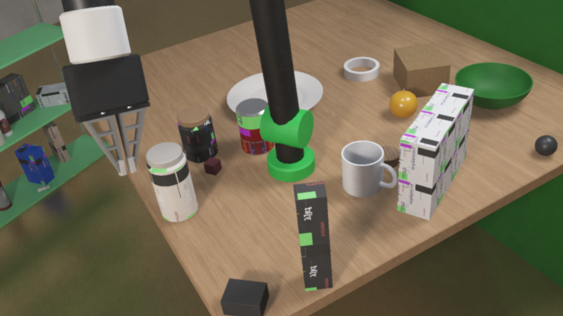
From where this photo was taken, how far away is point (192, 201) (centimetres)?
around 106.4 cm
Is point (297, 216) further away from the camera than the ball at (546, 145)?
nope
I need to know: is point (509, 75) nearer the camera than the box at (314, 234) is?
nope
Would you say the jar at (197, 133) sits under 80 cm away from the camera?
nope
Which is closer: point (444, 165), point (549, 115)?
point (444, 165)
